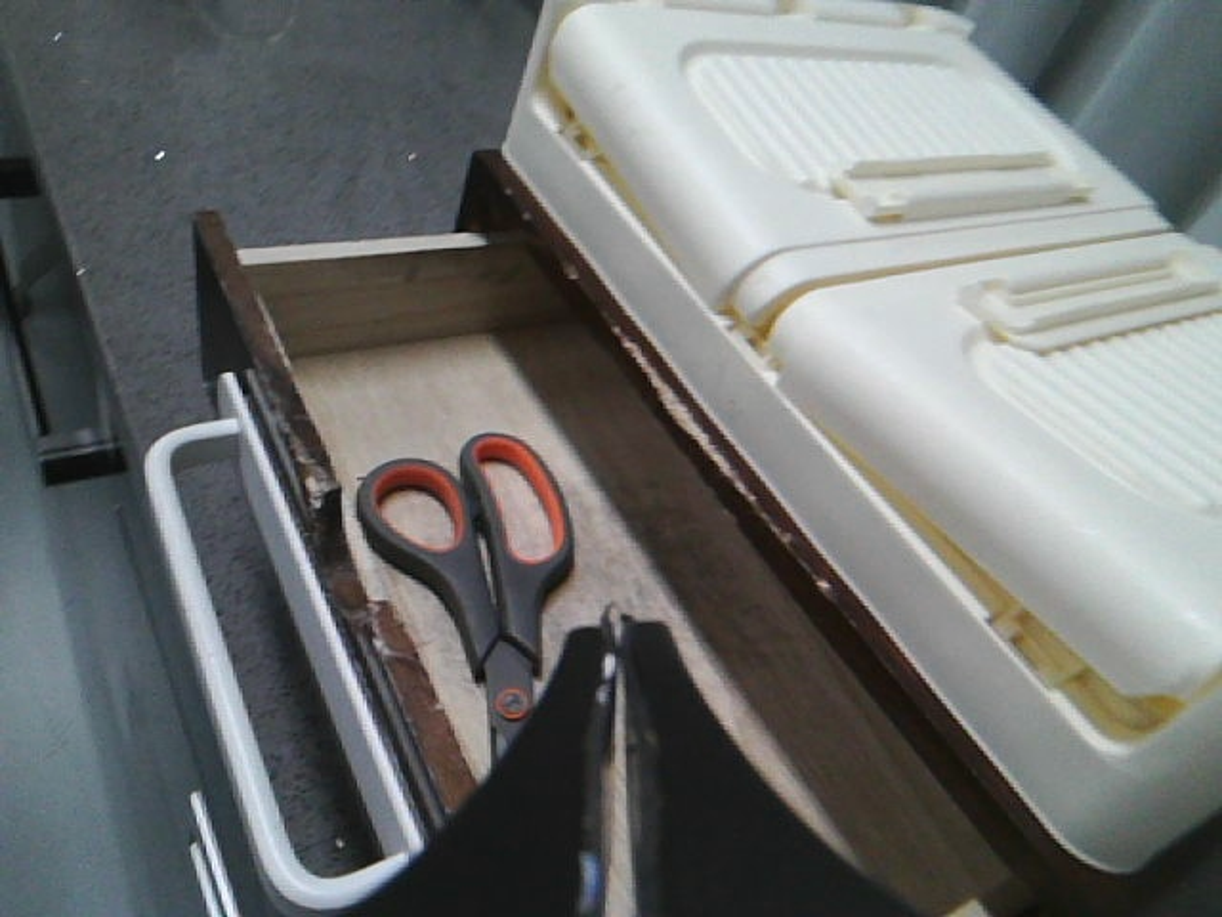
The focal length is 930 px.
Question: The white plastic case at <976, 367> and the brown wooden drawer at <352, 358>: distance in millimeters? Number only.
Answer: 256

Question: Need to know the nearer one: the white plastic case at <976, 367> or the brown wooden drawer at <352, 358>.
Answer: white plastic case

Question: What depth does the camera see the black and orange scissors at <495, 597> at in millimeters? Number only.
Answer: 326

